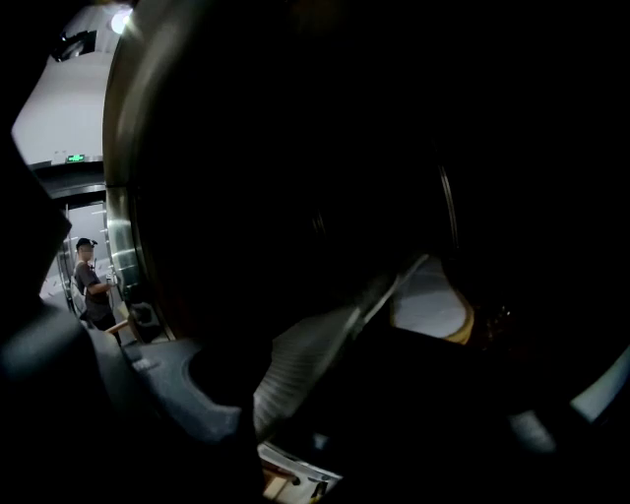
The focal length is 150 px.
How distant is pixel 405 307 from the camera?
0.470 ft
